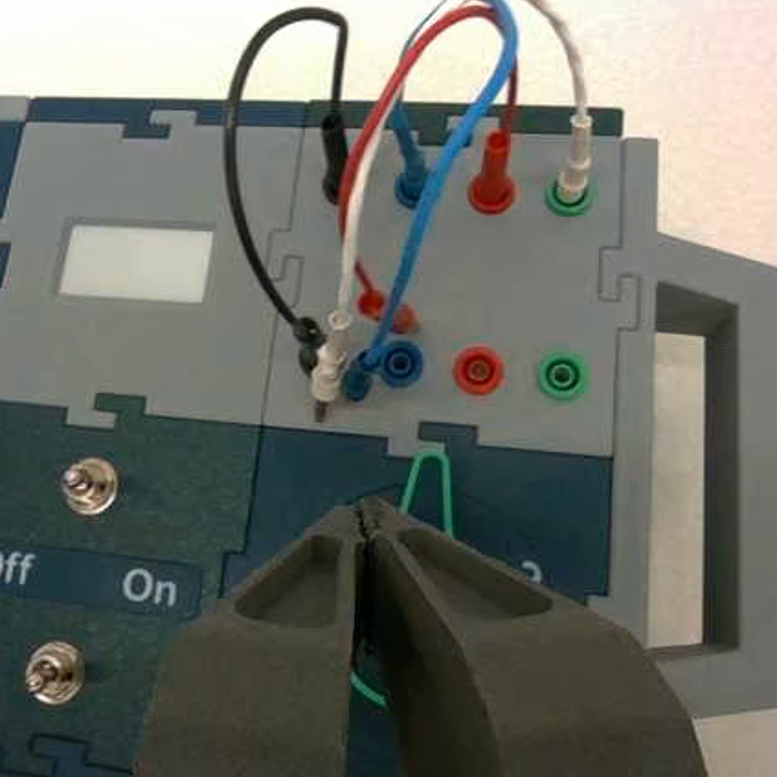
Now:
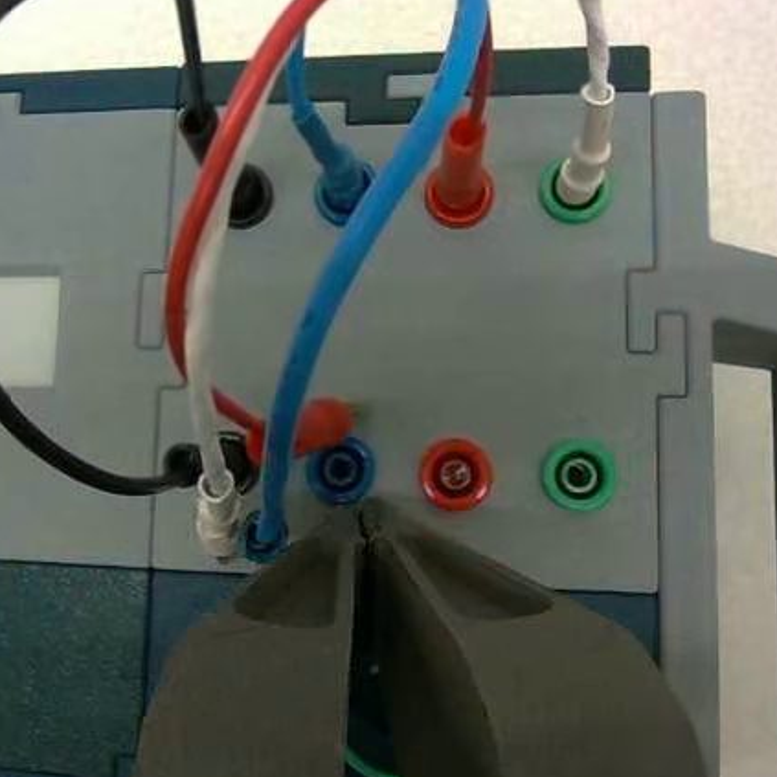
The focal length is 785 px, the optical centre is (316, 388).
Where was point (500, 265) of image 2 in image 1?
[516, 239]
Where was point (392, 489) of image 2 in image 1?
[433, 380]
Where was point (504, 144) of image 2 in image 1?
[521, 163]
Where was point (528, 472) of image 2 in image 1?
[527, 372]
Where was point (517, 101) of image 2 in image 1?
[530, 137]
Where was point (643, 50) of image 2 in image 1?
[618, 110]
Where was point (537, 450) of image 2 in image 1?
[535, 357]
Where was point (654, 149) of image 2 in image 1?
[623, 172]
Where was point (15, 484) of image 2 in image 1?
[170, 365]
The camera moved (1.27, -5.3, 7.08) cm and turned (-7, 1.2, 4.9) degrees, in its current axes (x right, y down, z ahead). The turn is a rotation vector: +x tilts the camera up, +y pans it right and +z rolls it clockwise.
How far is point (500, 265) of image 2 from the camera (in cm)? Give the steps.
In image 1: (516, 239)
Lens distortion: small
Corrected for the turn = (516, 239) rotated by (7, -1.2, -4.9) degrees = (487, 121)
Shift in y = 121 - 265 = -144 px
Pixels from centre = 121 - 388 = -267 px
Depth = (focal length · move down - pixels from centre · move ahead) / shift = (785 · (-5.3) - (-267) · 7.08) / (-144) = (-4160.5 - (-1890.36)) / (-144) = -2270.14 / (-144) = 15.8 cm
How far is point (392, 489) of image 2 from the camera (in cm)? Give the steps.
In image 1: (433, 380)
Lens distortion: small
Corrected for the turn = (433, 380) rotated by (7, -1.2, -4.9) degrees = (412, 274)
Shift in y = 274 - 489 = -215 px
Pixels from centre = 274 - 388 = -114 px
Depth = (focal length · move down - pixels from centre · move ahead) / shift = (785 · (-5.3) - (-114) · 7.08) / (-215) = (-4160.5 - (-807.12)) / (-215) = -3353.38 / (-215) = 15.6 cm
